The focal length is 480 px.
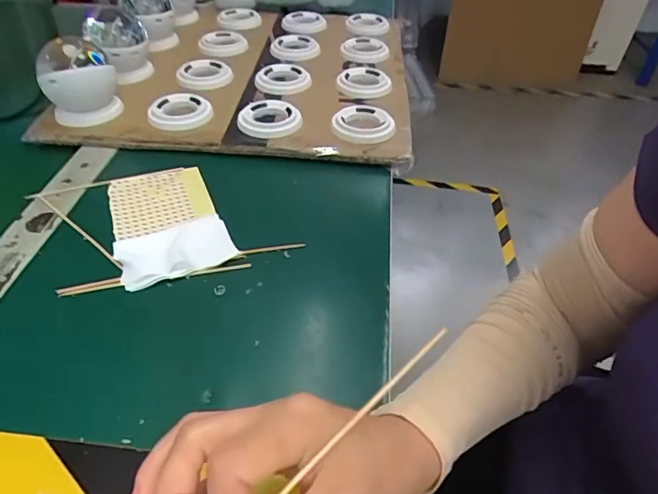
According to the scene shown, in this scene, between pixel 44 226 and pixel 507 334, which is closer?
pixel 507 334

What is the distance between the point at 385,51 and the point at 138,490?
69.9 cm

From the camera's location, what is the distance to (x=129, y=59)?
0.658 m

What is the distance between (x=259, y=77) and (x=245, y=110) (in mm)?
109

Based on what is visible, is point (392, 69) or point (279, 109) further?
point (392, 69)

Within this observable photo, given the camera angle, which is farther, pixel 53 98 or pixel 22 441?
pixel 53 98

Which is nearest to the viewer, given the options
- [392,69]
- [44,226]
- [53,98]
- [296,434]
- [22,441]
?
[296,434]

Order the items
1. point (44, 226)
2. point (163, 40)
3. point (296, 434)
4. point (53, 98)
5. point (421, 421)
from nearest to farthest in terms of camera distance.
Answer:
point (296, 434)
point (421, 421)
point (44, 226)
point (53, 98)
point (163, 40)

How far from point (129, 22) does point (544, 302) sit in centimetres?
61.4

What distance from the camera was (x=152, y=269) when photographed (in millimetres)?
385

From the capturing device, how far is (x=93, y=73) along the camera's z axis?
0.550 metres

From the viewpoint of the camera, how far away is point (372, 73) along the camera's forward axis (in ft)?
2.226

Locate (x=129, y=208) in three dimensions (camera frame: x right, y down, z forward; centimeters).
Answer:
(-19.2, -3.6, 46.2)

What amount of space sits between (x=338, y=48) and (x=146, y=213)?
18.10 inches

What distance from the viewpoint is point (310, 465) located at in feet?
0.656

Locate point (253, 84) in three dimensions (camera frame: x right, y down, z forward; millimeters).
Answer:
(-107, -227, 677)

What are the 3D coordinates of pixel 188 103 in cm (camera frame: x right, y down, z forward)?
(-17.3, -17.6, 59.2)

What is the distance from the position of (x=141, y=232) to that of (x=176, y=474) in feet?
0.947

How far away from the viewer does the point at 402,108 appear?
25.73 inches

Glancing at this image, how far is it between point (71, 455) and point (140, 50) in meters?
0.553

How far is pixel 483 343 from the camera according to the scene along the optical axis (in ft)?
1.015

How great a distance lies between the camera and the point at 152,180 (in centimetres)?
49.5

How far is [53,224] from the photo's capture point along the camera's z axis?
44.0cm
